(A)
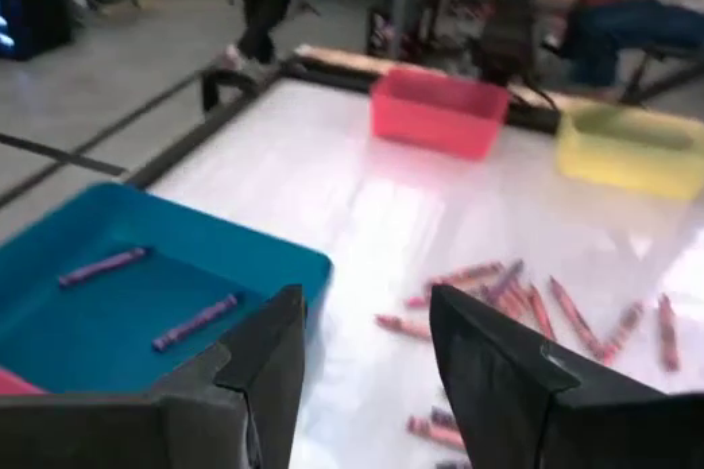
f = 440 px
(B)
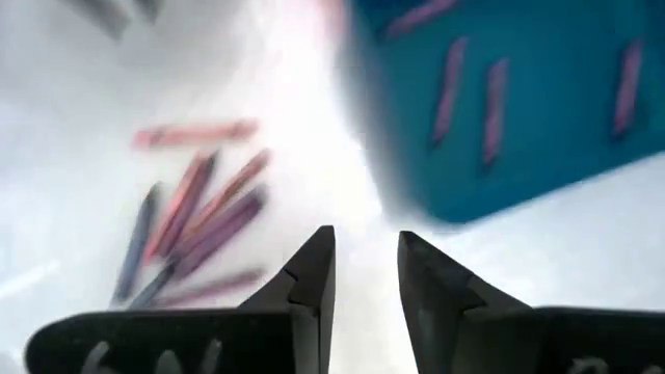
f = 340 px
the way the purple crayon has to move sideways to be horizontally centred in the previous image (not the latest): right.
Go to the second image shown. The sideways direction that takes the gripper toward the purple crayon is left.
